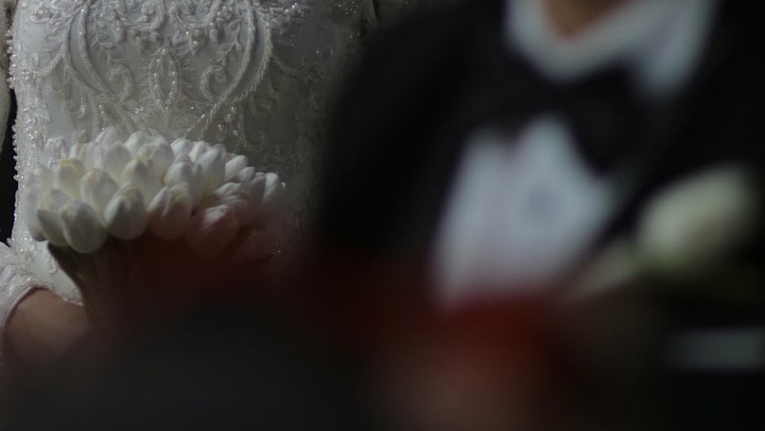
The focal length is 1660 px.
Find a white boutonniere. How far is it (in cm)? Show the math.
Position in the image: (680, 234)
Endpoints: (574, 295), (756, 190)
Apparent span = √((756 - 574)² + (295 - 190)²) = 210 px
Physical span ≈ 13.7 cm
Depth = focal length × physical span / apparent span = 1660 × 13.7 / 210 = 108.3 cm
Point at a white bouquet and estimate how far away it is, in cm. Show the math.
Position in the image: (149, 220)
Endpoints: (26, 224), (282, 214)
Apparent span = √((282 - 26)² + (224 - 214)²) = 256 px
Physical span ≈ 20.8 cm
Depth = focal length × physical span / apparent span = 1660 × 20.8 / 256 = 134.9 cm
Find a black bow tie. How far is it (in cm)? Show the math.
Position in the image: (574, 104)
Endpoints: (487, 85), (644, 127)
Apparent span = √((644 - 487)² + (127 - 85)²) = 163 px
Physical span ≈ 11.1 cm
Depth = focal length × physical span / apparent span = 1660 × 11.1 / 163 = 113.0 cm
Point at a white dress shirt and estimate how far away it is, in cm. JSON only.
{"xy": [543, 165], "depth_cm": 114.1}
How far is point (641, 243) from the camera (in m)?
1.10
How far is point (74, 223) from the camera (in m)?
1.34
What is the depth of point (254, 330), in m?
1.29
